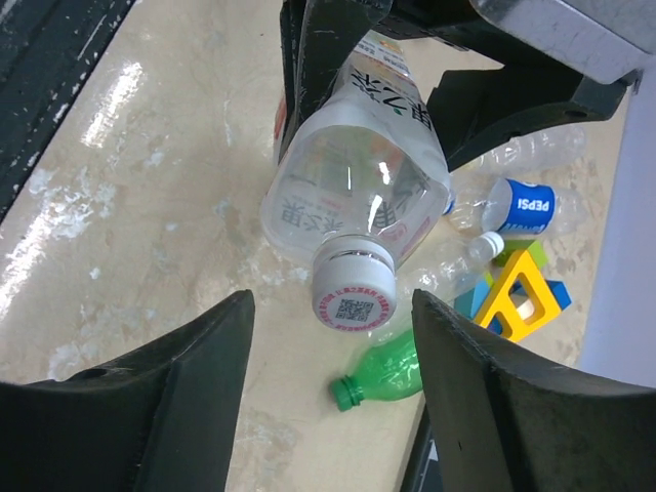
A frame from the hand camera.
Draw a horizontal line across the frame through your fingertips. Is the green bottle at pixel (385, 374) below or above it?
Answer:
below
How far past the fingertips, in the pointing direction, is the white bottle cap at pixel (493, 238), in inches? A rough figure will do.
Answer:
approximately 9 inches
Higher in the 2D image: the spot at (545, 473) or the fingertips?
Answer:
the fingertips
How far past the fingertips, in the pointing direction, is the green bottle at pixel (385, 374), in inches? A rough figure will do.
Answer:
approximately 3 inches
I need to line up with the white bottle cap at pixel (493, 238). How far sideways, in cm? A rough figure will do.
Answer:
right 18 centimetres
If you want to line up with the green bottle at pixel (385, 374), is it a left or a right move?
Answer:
right
